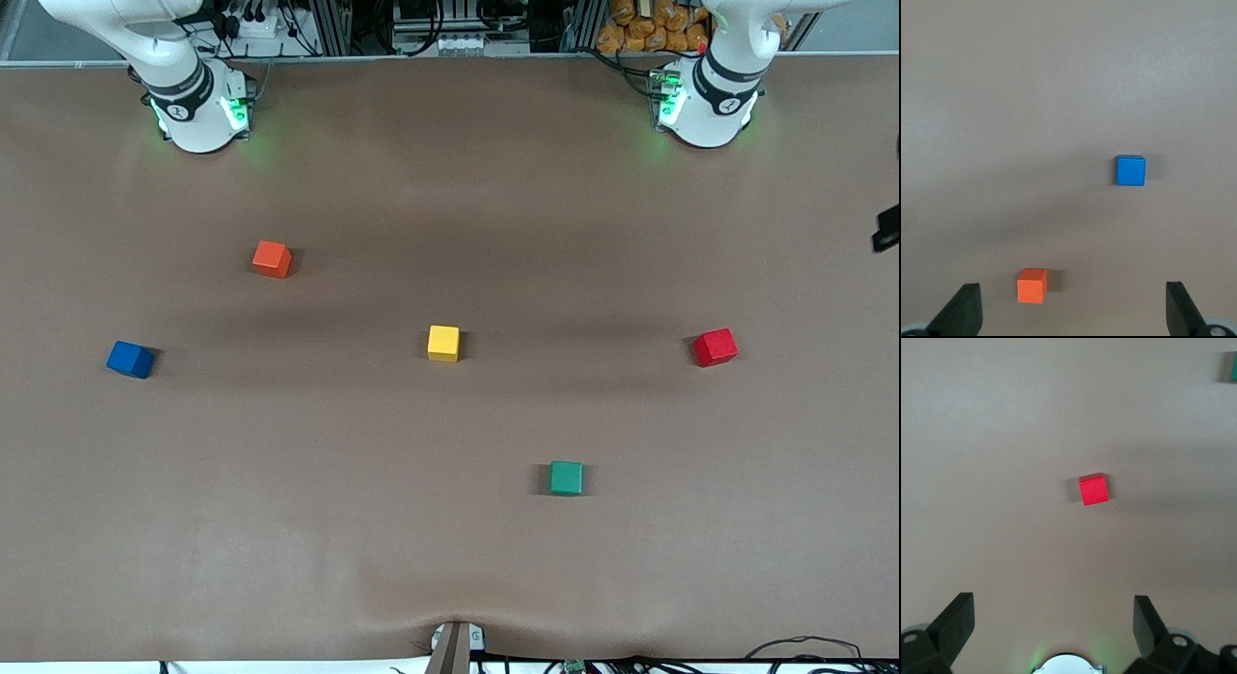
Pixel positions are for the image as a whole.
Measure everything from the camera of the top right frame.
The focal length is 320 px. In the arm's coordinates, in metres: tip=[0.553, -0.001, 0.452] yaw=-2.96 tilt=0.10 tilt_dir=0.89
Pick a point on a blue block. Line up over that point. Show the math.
Blue block: at (1131, 171)
Going straight down, the gripper lands at: (1104, 161)
Offset right in the picture ≈ 0.049 m
Offset up in the picture ≈ -0.011 m
Picture right, in the arm's axes = (cos(yaw), sin(yaw)) = (cos(-2.96), sin(-2.96)) = (-0.984, -0.181)
Picture up, in the arm's axes = (-sin(yaw), cos(yaw)) = (0.181, -0.984)
Move = offset right × picture right + offset up × picture up = 0.049 × (-0.984, -0.181) + (-0.011) × (0.181, -0.984) = (-0.050, 0.002) m
Goal = tip + move = (0.553, -0.001) + (-0.050, 0.002) = (0.503, 0.001) m
Distance to move = √((-0.050)² + 0.002²) = 0.050 m
Lined up before the move (within 0.02 m)? 0.050 ≥ 0.02, so no
